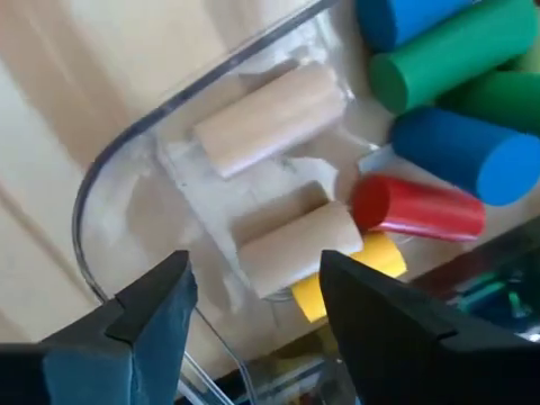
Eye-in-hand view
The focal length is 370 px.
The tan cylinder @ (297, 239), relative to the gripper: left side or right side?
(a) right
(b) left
a
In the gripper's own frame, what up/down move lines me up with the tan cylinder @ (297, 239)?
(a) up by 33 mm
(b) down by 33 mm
b
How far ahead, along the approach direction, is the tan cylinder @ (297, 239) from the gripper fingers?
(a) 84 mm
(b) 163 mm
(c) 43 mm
a
